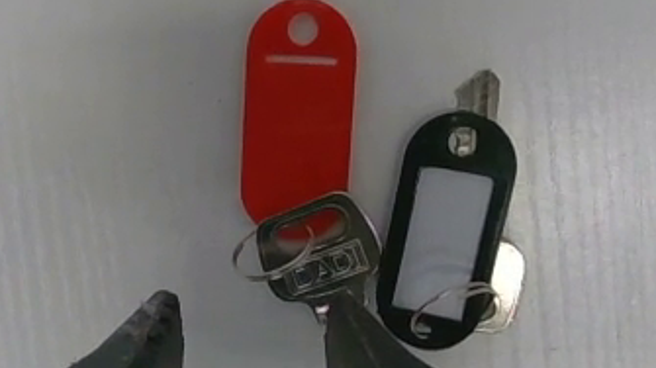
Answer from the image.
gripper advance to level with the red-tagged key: 4.1 centimeters
